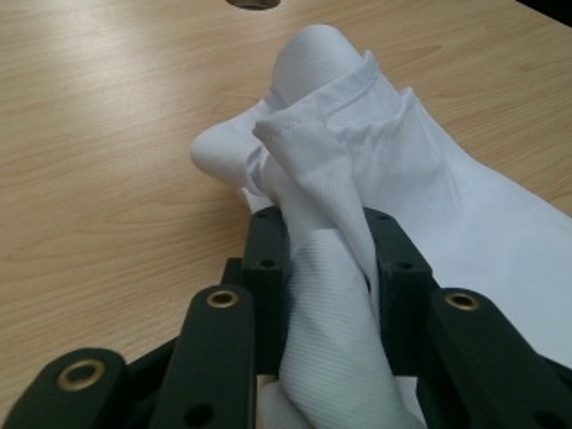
(1) The point at (129, 383) from the white cloth at (328, 269), distance?
Solution: about 1.6 inches
(2) Which of the white cloth at (328, 269) and the point at (111, 328) is at the greater distance from the camera?
Solution: the point at (111, 328)
(3) Which object, the point at (129, 383) or the point at (27, 188), has more distance to the camera?
Solution: the point at (27, 188)
(4) i need the depth for the point at (158, 92)
Solution: about 9.3 inches
(5) If I drew a straight line from the point at (365, 25) to the point at (158, 92), how long would it be?
Solution: about 7.3 inches
(6) What's the as-the-crow-flies distance from the point at (106, 84) to the point at (27, 188)?
Solution: about 3.5 inches
(7) The point at (365, 25) is it farther from camera than the point at (108, 38)?
Solution: yes
(8) Not the pixel distance, the real one: how far is the point at (111, 328) from the point at (108, 38)?
Solution: about 8.6 inches
